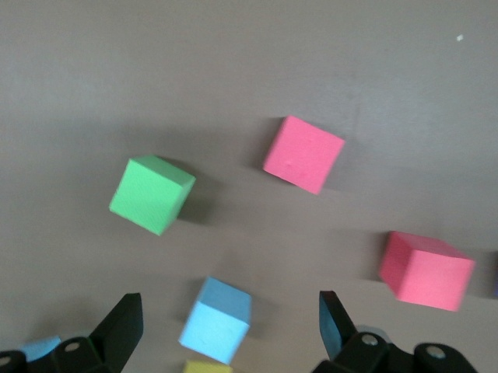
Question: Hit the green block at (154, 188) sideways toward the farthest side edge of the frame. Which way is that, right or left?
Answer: Right.

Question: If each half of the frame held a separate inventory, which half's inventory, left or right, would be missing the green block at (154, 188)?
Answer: Right.

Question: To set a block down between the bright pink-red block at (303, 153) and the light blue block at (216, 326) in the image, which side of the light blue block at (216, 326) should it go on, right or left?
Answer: Right.

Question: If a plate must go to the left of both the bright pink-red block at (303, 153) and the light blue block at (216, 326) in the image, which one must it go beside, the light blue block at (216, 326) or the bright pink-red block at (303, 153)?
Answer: The light blue block.

